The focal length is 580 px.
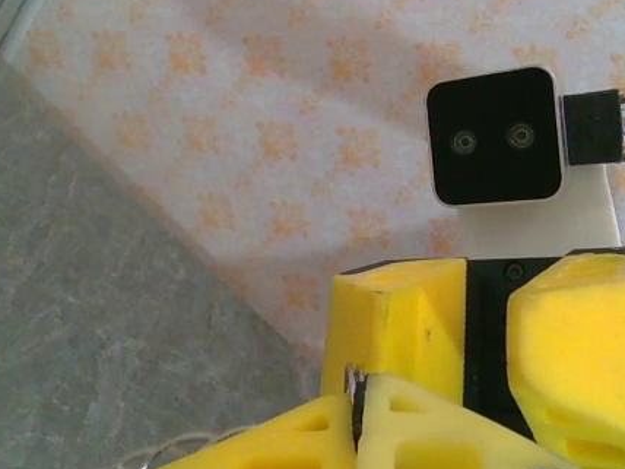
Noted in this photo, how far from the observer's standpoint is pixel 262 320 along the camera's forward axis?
2.254ft

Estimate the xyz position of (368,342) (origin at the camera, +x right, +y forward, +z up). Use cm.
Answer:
(1.1, 11.0, -2.0)

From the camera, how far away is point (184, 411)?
0.538 m

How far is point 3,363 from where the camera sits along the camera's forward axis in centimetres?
46.1

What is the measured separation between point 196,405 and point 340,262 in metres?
0.230

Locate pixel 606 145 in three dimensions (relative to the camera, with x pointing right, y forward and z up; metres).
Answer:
(0.090, 0.168, 0.027)

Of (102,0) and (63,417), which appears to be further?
(102,0)

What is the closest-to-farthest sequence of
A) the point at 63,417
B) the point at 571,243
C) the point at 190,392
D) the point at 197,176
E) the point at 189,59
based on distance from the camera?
1. the point at 571,243
2. the point at 63,417
3. the point at 190,392
4. the point at 189,59
5. the point at 197,176

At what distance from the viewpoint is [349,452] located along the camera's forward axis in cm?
7.2

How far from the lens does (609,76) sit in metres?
0.519

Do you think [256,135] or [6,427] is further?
[256,135]

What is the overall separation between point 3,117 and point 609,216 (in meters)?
0.632

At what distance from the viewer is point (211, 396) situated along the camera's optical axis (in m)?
0.567

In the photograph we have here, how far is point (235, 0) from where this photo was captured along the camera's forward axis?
0.602 meters

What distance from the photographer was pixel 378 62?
1.904 ft

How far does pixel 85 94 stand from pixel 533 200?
0.650 m

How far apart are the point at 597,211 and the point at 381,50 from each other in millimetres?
442

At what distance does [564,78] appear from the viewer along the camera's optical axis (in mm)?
531

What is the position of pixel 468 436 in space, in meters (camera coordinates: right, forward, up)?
(0.020, 0.073, -0.025)

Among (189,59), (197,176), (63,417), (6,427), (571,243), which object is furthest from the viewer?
(197,176)

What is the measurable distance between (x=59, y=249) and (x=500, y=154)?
1.604 feet

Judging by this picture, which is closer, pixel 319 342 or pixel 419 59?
pixel 419 59

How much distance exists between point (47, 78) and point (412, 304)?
0.719 m
